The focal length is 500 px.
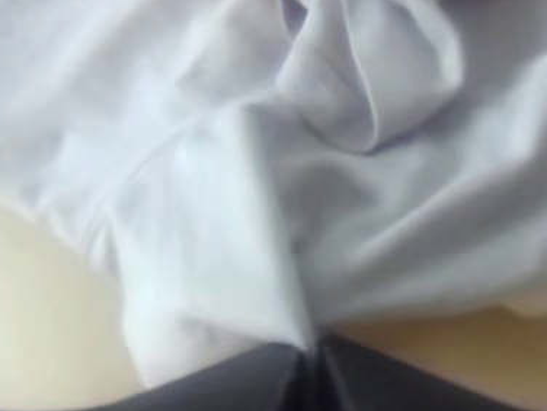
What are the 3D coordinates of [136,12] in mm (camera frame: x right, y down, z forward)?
(-61, -83, 200)

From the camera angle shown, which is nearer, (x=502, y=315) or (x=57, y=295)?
(x=502, y=315)

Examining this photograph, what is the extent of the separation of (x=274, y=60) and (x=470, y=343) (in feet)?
0.39

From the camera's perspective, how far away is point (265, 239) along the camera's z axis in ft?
0.39

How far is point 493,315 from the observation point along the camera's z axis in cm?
14.7

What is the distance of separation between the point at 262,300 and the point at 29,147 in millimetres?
145

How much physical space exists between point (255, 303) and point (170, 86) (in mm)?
106

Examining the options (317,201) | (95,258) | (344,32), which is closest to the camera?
(317,201)

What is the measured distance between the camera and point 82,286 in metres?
0.20

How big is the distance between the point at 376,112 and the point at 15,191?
15.5cm

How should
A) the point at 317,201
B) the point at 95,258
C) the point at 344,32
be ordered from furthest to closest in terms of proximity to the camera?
the point at 95,258 > the point at 344,32 > the point at 317,201

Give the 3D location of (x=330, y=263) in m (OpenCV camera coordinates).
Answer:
(0.014, 0.014, 0.119)

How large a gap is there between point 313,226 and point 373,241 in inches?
0.61

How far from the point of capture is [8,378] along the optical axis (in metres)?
0.20

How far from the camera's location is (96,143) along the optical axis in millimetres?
191

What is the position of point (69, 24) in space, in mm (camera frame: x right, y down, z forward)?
(-99, -86, 215)

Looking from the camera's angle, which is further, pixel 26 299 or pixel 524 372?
pixel 26 299

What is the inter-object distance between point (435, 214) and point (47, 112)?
6.61 inches

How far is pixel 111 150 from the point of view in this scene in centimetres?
18.6

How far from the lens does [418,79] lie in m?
0.14

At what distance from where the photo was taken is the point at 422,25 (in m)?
0.15

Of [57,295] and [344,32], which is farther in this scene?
[57,295]

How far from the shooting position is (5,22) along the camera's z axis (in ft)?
0.77
